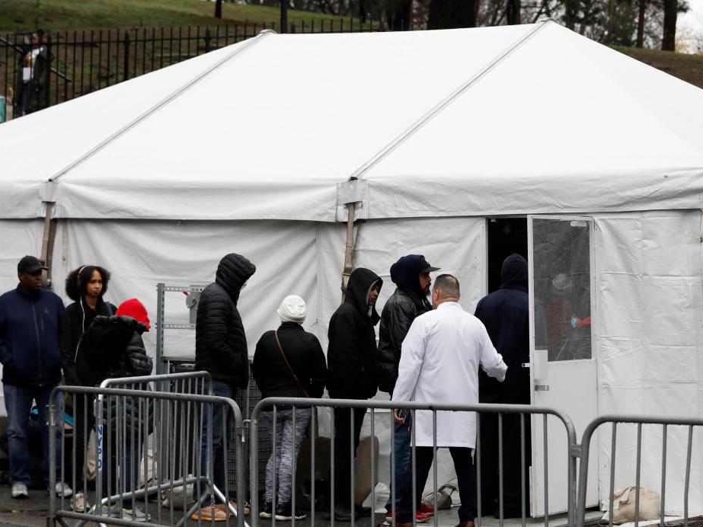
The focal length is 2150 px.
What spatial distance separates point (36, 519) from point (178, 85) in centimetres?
748

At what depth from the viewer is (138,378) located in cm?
1403

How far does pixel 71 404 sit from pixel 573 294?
438 cm

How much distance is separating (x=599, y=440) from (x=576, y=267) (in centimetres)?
130

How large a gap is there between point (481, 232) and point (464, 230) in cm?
14

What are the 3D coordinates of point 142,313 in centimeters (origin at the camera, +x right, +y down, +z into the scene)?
(-165, 39, 1700)

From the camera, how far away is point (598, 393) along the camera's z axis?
16.3 m

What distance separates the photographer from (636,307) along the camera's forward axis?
637 inches

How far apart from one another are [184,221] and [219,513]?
3.75 m

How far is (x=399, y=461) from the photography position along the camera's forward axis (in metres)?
14.9

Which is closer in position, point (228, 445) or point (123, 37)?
point (228, 445)

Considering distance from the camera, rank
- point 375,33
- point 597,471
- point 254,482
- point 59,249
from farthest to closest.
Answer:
point 375,33 > point 59,249 > point 597,471 > point 254,482

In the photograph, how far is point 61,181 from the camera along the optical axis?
61.9 ft

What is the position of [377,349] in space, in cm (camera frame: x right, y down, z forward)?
(19, 65, 1606)

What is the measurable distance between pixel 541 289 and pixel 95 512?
13.0ft

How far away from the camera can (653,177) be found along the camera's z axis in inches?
625

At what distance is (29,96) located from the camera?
3603 cm

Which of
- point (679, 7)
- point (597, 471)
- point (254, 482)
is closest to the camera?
point (254, 482)

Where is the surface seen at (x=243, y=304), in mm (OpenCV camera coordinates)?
(-915, 345, 18172)

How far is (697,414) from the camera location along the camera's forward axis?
15.8 m

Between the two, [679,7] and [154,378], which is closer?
[154,378]

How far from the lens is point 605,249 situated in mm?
16234

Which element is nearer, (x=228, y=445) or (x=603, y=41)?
(x=228, y=445)
